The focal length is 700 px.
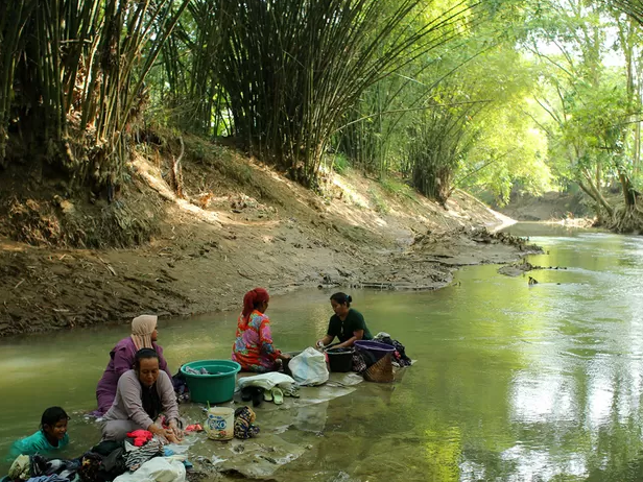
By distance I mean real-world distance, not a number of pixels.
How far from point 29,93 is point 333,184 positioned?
893 centimetres

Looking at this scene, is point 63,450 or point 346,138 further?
point 346,138

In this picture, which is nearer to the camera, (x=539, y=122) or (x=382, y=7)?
(x=382, y=7)

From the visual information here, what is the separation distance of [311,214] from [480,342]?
6795 mm

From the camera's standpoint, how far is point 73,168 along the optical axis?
334 inches

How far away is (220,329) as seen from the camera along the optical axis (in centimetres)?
763

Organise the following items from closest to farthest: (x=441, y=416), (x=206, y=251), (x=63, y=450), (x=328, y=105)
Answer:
(x=63, y=450) → (x=441, y=416) → (x=206, y=251) → (x=328, y=105)

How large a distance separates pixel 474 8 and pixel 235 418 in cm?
1472

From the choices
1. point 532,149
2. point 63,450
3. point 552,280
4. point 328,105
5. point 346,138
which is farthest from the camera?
point 532,149

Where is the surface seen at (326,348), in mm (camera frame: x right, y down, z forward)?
(42, 965, 6166)

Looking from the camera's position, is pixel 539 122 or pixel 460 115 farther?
pixel 539 122

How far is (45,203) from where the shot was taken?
8269mm

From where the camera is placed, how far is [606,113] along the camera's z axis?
661 inches

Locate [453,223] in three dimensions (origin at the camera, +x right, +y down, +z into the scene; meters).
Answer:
(4.80, -0.61, 25.31)

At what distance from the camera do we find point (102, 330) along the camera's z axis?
24.1 feet

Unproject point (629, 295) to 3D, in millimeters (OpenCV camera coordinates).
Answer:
(4572, 814, 10217)

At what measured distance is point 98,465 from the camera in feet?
11.7

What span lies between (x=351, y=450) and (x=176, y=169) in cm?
808

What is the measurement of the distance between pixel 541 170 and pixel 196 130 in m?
28.6

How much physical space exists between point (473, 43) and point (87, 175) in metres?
12.2

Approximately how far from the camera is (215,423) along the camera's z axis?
14.0 feet

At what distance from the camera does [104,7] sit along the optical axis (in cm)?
864

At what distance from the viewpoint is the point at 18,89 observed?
811 centimetres
